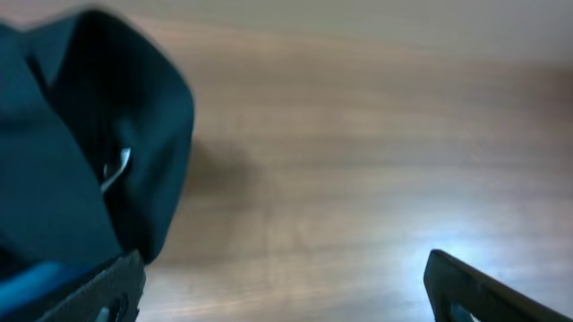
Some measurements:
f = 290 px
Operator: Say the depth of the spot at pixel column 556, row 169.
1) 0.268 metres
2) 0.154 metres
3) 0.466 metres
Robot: 3)
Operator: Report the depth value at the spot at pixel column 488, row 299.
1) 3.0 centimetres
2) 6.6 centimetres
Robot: 2)
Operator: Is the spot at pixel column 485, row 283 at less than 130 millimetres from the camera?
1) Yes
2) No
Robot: 1)
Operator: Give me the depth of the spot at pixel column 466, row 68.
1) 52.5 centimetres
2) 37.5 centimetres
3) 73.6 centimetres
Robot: 1)
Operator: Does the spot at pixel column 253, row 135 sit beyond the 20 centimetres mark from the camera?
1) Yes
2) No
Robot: 1)
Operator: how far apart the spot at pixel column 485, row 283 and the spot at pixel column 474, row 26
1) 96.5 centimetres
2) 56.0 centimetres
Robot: 2)
